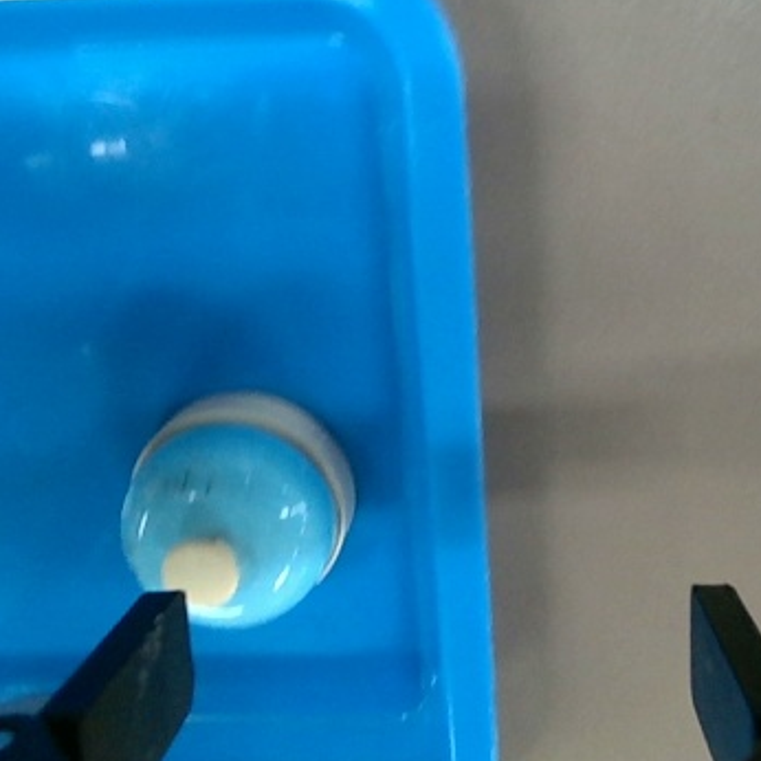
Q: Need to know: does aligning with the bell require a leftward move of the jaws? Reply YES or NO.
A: YES
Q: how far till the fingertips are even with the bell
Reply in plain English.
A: Estimated 5.7 cm.
